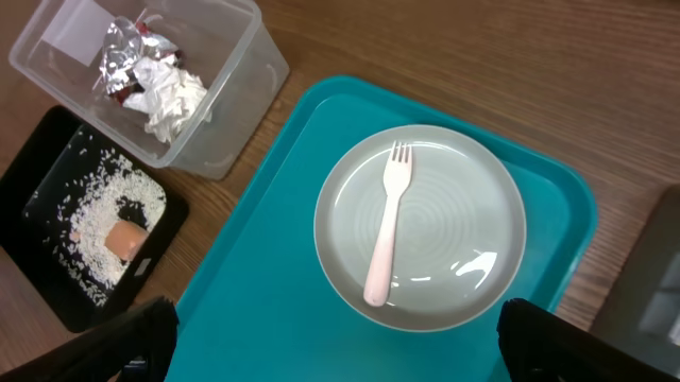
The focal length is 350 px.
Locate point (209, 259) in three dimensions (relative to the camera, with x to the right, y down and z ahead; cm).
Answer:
(-13.8, 7.6, 37.2)

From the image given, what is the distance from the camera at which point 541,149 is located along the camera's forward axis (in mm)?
315

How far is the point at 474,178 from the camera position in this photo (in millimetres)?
319

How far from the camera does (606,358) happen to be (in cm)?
6.1

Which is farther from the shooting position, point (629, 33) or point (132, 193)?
point (132, 193)

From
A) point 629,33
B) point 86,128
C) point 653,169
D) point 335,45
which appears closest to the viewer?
point 653,169

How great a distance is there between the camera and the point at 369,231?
33.6cm

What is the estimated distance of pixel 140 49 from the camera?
466mm

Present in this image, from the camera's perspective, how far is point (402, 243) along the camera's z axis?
1.067ft

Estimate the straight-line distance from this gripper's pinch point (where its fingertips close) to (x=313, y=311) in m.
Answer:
0.259

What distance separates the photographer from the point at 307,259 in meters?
0.353

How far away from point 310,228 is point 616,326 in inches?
10.30

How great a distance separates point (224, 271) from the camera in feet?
1.239

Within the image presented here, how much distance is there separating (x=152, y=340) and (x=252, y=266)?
0.293m

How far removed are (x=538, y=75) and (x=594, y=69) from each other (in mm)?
47

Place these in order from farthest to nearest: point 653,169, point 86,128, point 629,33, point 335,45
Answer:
point 86,128, point 335,45, point 629,33, point 653,169

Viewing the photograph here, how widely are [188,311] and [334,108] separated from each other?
0.274 metres

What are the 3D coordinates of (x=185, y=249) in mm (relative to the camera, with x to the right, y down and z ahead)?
(-176, 70, 400)

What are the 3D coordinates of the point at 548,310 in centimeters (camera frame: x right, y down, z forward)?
(16.7, 9.5, 27.0)

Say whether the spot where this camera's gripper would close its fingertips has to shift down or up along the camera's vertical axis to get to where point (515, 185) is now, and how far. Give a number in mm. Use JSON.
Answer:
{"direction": "up", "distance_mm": 39}

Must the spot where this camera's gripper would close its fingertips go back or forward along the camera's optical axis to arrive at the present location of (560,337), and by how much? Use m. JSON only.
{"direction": "back", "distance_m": 0.024}

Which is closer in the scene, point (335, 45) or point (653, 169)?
point (653, 169)

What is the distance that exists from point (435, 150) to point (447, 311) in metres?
0.148

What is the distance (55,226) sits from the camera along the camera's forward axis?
466mm

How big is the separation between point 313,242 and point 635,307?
0.856 ft

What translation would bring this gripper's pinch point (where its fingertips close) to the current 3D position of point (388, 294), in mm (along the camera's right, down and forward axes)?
(47, 61, 221)
